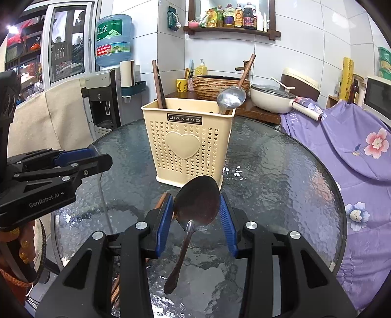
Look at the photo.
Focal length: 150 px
- camera depth of the surface at 121,69: 28 in
- the metal spoon near 197,203 camera distance: 4 in
- distance from the surface at 121,69 to the surface at 76,217: 34 in
- closer: the surface at 183,58 or the surface at 86,208: the surface at 86,208
- closer: the surface at 299,156 or the surface at 137,181: the surface at 137,181
